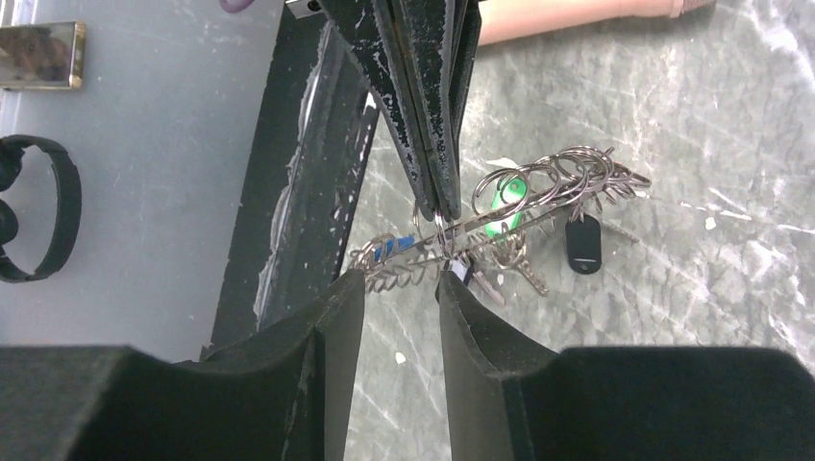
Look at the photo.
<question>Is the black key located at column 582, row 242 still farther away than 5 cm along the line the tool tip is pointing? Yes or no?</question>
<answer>yes</answer>
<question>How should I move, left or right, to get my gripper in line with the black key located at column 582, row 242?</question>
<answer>The black key located at column 582, row 242? right.</answer>
